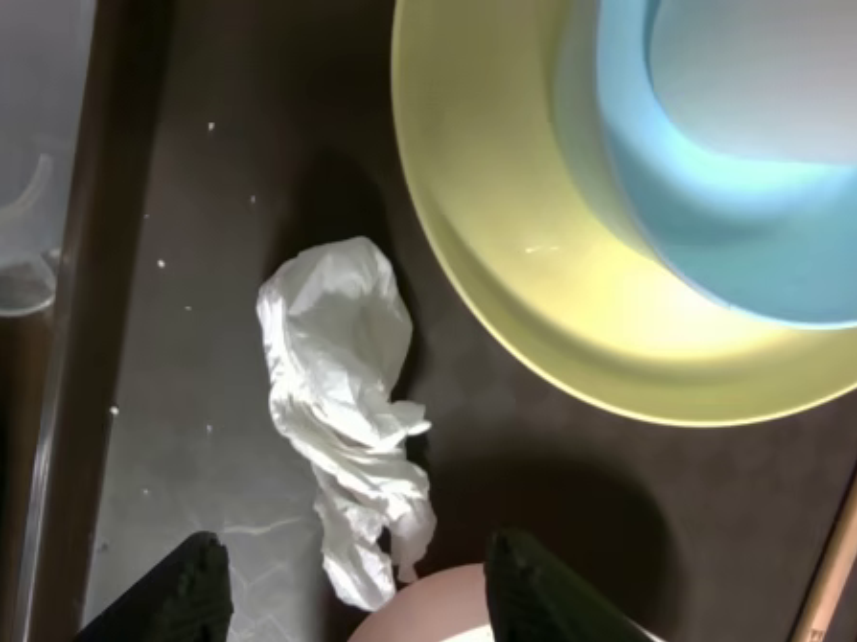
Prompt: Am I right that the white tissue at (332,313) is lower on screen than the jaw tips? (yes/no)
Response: No

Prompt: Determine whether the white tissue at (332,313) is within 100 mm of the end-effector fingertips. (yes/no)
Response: Yes

